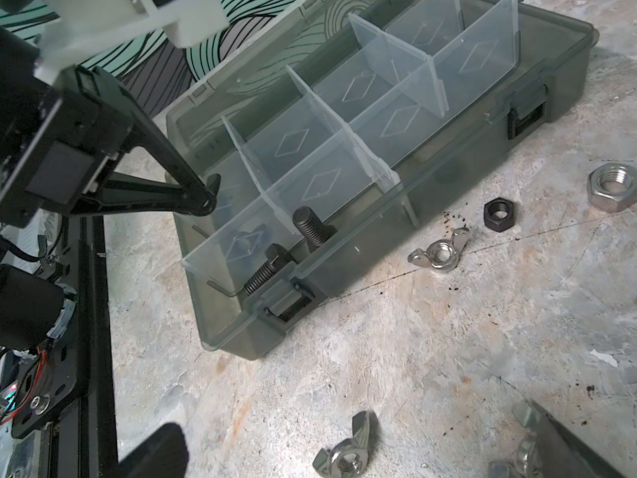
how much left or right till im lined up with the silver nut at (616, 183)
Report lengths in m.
right: 0.155
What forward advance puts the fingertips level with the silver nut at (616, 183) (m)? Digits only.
0.136
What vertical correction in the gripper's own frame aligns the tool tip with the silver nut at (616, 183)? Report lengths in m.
up: 0.022
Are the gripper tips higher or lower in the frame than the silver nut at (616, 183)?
lower
